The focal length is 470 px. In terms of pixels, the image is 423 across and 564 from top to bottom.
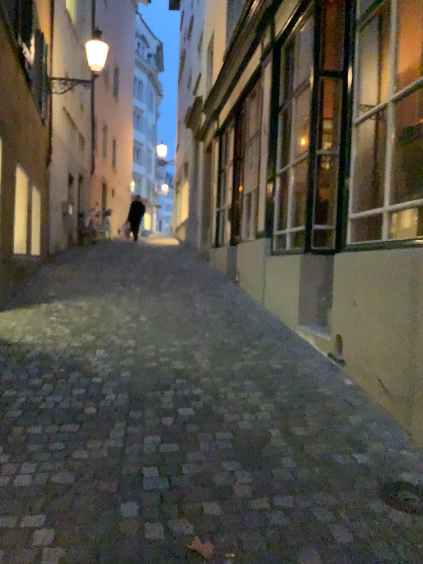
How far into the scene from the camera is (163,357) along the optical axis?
12.3ft

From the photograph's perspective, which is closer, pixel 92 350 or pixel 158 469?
pixel 158 469

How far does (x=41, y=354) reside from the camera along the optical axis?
12.1ft

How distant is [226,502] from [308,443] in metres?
0.67

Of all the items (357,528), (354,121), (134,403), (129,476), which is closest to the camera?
(357,528)

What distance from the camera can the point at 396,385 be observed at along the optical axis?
113 inches

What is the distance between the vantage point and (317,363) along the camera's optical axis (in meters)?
3.73

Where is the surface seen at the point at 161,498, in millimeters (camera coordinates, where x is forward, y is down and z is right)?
(2033, 953, -214)

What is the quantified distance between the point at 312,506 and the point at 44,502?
1123 mm

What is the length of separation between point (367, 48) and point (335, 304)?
2002 millimetres

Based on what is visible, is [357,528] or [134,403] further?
[134,403]

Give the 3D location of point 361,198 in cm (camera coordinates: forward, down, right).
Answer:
(366, -60, 116)

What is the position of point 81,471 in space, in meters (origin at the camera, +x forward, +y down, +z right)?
(2.20, 0.91, -0.60)

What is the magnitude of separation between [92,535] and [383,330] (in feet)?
6.84

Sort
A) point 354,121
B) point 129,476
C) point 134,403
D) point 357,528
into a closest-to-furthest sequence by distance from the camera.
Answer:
point 357,528 → point 129,476 → point 134,403 → point 354,121

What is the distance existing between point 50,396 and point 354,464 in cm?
185

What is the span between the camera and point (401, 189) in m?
3.16

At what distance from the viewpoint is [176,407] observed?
2.91 meters

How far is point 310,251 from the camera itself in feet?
16.2

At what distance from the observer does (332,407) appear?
116 inches

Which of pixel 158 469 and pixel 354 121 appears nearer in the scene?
pixel 158 469

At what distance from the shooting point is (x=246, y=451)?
2422mm

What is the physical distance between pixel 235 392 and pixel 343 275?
4.26ft
